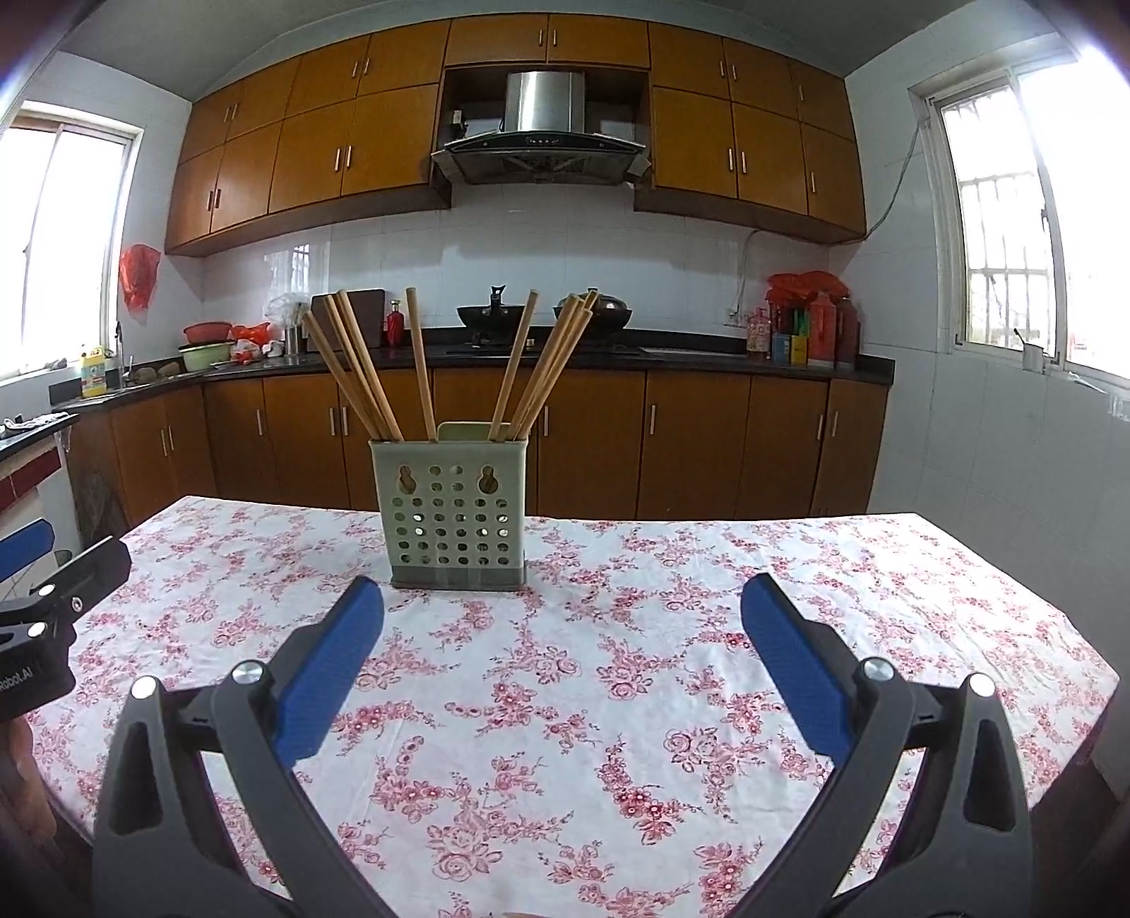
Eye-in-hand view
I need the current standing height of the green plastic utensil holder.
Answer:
I'd say 5.3 inches.
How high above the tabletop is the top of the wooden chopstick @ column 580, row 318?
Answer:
It reaches 9.3 inches.
